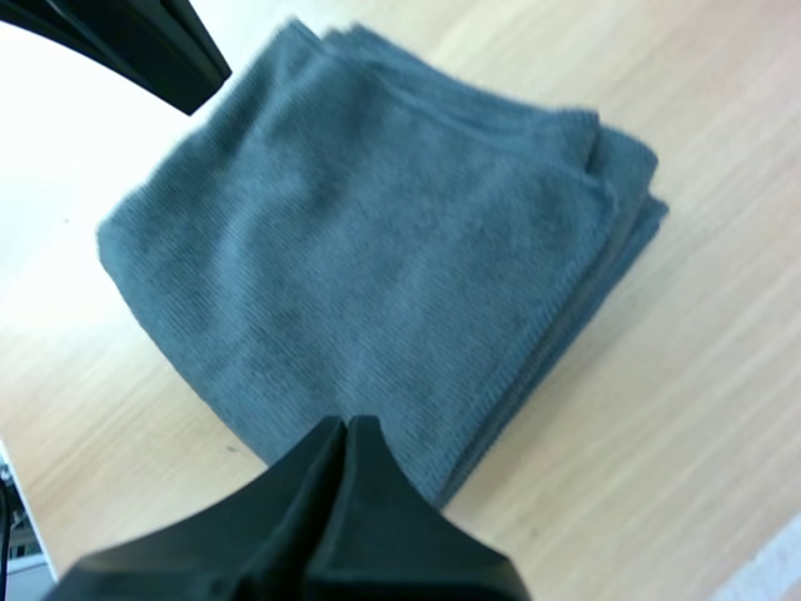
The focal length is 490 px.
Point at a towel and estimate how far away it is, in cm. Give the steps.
Pixel: (384, 238)
Opposite edges: (228, 423), (485, 92)
Apparent span = sqrt((485 - 228)^2 + (423 - 92)^2) = 419 px
Real span ≈ 17.4 cm
Depth = focal length * real span / apparent span = 490 * 17.4 / 419 = 20.3 cm
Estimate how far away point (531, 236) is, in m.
0.19
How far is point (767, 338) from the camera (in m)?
0.16
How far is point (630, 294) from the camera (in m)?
0.18
